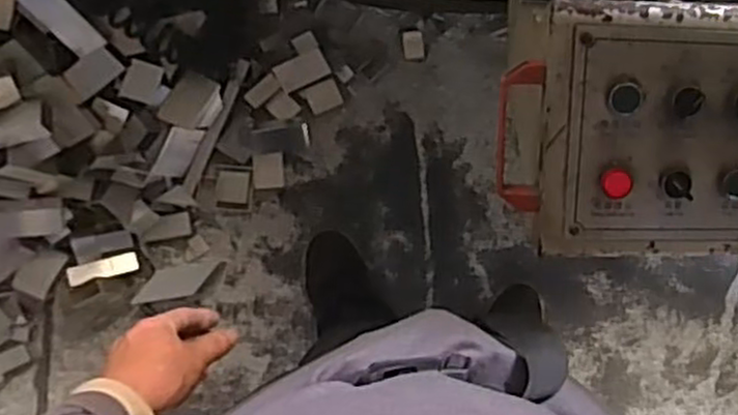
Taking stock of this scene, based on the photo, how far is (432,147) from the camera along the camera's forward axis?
1.404m

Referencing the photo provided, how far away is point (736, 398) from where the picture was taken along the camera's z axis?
1339mm

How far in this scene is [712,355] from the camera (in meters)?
1.354

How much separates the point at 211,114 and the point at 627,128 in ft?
2.981

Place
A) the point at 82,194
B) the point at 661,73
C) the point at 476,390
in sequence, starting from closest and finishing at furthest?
the point at 476,390, the point at 661,73, the point at 82,194

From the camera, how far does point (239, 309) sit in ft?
4.730

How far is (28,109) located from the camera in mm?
1247

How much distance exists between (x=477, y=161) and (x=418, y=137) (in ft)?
0.386

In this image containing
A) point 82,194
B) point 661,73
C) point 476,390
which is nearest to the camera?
point 476,390

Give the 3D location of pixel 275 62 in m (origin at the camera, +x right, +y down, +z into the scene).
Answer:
(-0.151, -0.257, 1.384)

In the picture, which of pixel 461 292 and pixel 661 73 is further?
pixel 461 292

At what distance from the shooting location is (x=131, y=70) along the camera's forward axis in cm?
129.9

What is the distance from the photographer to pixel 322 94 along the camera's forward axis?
4.587 ft

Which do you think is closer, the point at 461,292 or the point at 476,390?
the point at 476,390

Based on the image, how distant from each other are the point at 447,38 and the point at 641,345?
2.252 feet

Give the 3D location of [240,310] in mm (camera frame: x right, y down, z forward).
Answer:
(-207, 178, 1442)

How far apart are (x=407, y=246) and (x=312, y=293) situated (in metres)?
0.183

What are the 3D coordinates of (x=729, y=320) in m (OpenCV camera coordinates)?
(0.693, 0.224, 1.350)

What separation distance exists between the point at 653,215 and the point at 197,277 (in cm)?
96.4

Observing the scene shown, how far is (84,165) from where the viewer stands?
1304mm

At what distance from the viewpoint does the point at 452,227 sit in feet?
4.605

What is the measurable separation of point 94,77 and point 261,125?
26.0 cm

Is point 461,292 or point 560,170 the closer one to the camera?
point 560,170
